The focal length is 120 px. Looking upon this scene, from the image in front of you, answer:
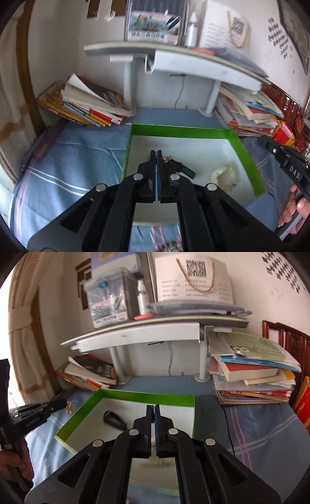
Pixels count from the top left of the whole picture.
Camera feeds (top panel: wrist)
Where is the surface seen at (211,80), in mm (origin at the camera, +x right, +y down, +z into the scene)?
(247, -184, 450)

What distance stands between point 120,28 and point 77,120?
13.48 inches

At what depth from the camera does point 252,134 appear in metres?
0.363

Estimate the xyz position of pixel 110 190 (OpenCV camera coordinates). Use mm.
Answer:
(-30, 45, 66)

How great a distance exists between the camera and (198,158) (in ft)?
0.922

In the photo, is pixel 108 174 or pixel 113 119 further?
pixel 113 119

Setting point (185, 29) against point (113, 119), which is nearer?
point (185, 29)

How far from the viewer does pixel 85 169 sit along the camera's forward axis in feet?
0.728

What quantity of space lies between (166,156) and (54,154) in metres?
0.298

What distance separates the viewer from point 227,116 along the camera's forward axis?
395 millimetres

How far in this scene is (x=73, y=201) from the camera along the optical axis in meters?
0.154

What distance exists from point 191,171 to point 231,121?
0.271m

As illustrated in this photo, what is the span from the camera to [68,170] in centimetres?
20.7

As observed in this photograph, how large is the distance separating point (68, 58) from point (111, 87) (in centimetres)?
22.4

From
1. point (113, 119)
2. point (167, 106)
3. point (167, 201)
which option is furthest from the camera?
point (167, 106)

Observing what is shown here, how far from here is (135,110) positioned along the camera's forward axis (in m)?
0.458

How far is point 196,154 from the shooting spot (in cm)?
28.9
